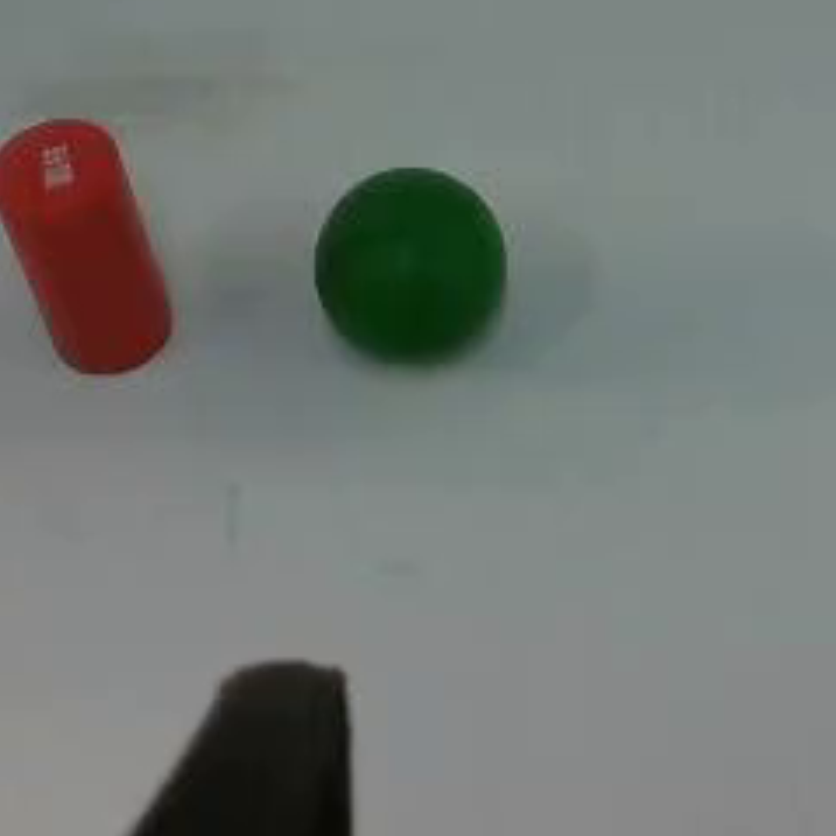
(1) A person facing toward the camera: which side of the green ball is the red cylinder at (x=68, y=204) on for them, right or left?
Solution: right
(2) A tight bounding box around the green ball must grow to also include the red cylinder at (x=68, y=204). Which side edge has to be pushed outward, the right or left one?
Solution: left
